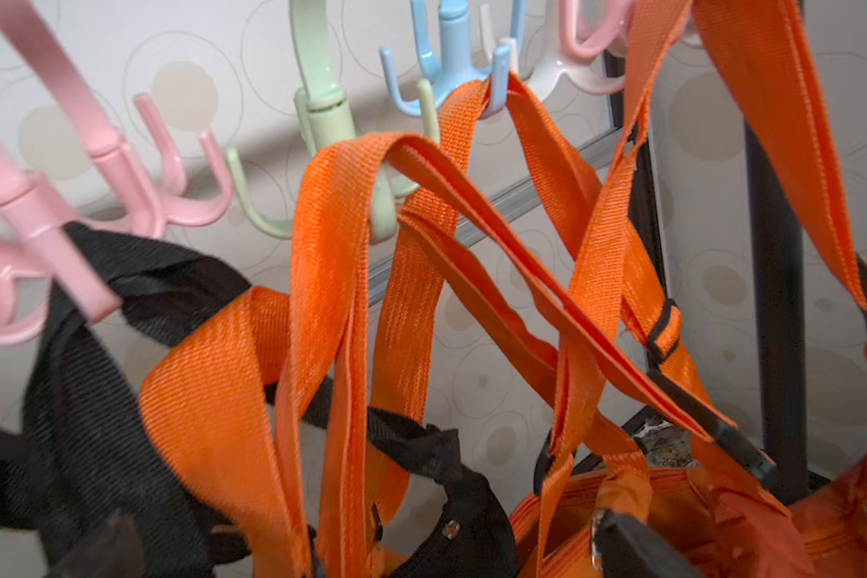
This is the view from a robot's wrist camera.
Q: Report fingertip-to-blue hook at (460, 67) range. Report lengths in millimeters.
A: 160 mm
